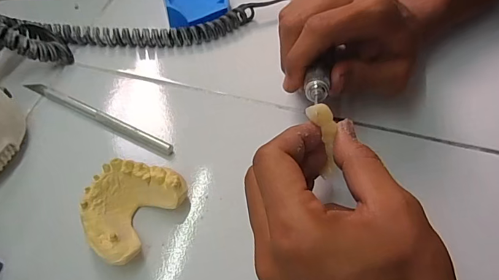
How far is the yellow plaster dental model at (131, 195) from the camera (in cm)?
23.4
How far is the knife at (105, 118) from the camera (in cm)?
28.4
